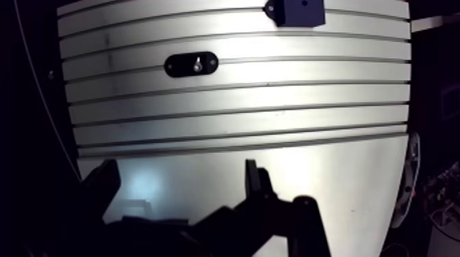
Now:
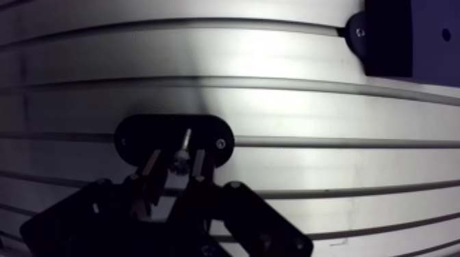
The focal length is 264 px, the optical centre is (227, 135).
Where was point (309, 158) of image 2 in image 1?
[254, 67]
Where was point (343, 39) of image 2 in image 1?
[264, 12]
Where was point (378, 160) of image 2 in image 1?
[292, 67]
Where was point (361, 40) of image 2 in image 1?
[271, 12]
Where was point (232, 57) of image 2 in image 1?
[214, 26]
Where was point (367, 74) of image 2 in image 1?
[278, 26]
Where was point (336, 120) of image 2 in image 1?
[265, 48]
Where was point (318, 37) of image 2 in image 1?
[252, 12]
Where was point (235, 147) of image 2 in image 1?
[218, 64]
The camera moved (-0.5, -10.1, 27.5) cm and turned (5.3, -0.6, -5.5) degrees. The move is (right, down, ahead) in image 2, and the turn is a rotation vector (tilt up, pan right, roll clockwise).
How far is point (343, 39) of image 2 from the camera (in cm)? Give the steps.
Same point in image 1: (264, 12)
Lens distortion: too large to triangulate
Depth by eye ≈ 20.3 cm
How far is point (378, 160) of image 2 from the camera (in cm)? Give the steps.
Same point in image 1: (292, 67)
Lens distortion: too large to triangulate
Depth by eye ≈ 22.7 cm
